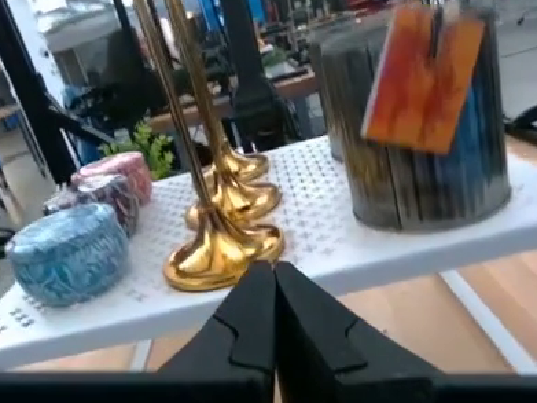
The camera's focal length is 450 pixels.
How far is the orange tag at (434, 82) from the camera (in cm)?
17.3
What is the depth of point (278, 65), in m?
2.261
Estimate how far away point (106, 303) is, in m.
0.230
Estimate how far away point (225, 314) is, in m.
0.076
